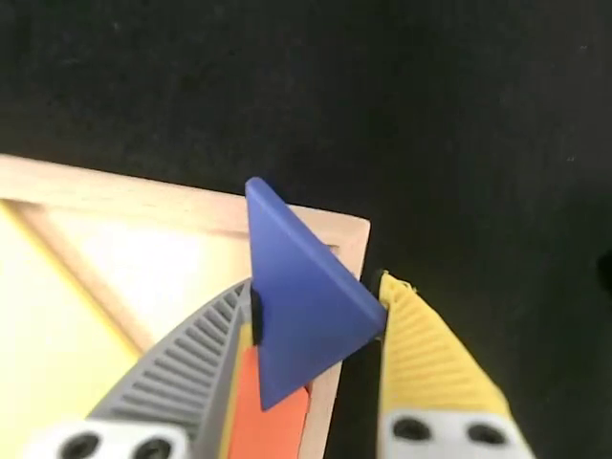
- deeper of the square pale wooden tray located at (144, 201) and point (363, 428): Point (363, 428)
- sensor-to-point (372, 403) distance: 17.1 cm
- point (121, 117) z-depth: 12.3 cm
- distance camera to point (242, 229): 13.7 cm
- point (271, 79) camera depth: 13.6 cm
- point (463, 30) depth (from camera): 16.0 cm
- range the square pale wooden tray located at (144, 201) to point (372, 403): 11.5 cm
